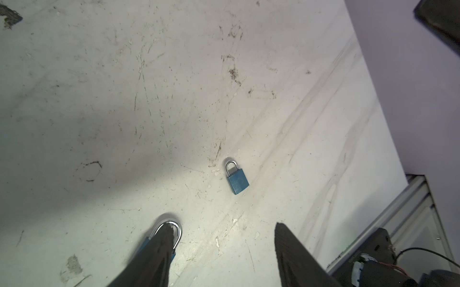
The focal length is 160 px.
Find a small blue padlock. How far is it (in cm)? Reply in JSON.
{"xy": [237, 178], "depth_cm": 21.9}
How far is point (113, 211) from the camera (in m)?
0.174
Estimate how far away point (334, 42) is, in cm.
34.7
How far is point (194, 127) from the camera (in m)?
0.216
